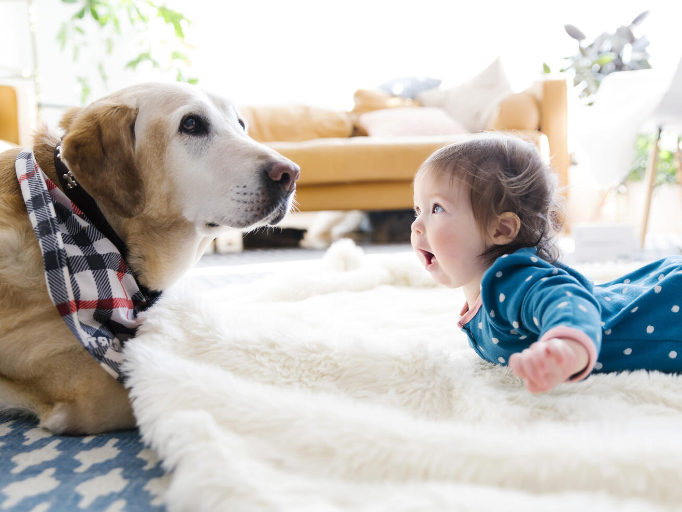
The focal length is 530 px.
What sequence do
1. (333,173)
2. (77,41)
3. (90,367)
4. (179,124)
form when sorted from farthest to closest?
(77,41) → (333,173) → (179,124) → (90,367)

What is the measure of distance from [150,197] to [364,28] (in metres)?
4.85

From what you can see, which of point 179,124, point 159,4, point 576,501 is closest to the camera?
point 576,501

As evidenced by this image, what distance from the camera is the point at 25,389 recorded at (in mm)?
850

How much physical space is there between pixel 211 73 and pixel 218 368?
16.4 feet

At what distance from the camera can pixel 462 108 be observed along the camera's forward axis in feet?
13.6

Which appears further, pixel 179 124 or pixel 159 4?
pixel 159 4

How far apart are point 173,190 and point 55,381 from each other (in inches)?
15.7

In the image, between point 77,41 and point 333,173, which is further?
point 77,41

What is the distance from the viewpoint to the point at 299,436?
23.6 inches

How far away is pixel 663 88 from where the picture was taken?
2.66 metres

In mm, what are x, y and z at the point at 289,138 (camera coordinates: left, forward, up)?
(409, 4228, 930)

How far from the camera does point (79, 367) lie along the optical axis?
0.82 m

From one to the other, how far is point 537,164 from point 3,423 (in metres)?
0.98

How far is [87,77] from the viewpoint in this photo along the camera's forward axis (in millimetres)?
4700

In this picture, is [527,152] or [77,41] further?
[77,41]

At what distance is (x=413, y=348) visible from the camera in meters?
0.85

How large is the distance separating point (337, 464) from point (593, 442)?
267mm

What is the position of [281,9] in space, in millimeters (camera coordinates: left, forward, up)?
(593, 5276, 2440)

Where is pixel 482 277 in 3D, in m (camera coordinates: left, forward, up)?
(-0.22, 0.83, -0.03)

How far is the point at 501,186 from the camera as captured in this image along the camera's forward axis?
859 mm

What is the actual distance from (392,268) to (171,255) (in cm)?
99

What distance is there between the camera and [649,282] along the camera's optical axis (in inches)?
37.2
